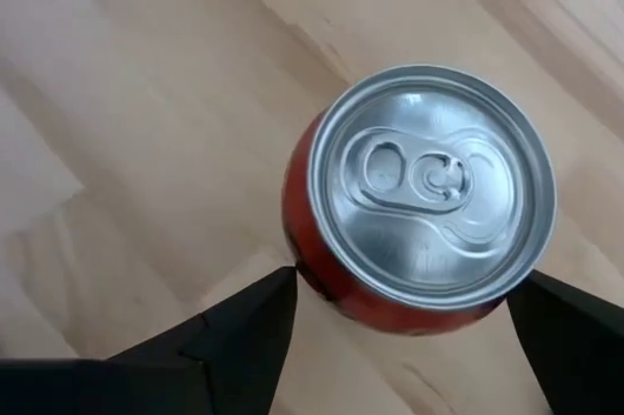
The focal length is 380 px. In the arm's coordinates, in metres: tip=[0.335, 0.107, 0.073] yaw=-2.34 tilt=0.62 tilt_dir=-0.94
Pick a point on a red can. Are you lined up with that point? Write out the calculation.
Red can: at (426, 181)
Going straight down, the gripper lands at: (406, 278)
Gap right in the picture ≈ -0.002 m
Gap up in the picture ≈ 0.018 m
Picture right, in the arm's axes = (cos(yaw), sin(yaw)) = (cos(-2.34), sin(-2.34)) = (-0.696, -0.718)
Picture up, in the arm's axes = (-sin(yaw), cos(yaw)) = (0.718, -0.696)
Move = gap right × picture right + gap up × picture up = -0.002 × (-0.696, -0.718) + 0.018 × (0.718, -0.696) = (0.014, -0.011) m
New position = tip + move = (0.335, 0.107) + (0.014, -0.011) = (0.349, 0.096) m
Distance to move = √(0.014² + (-0.011)²) = 0.018 m
Lined up (within 0.02 m)? 0.018 < 0.02, so yes
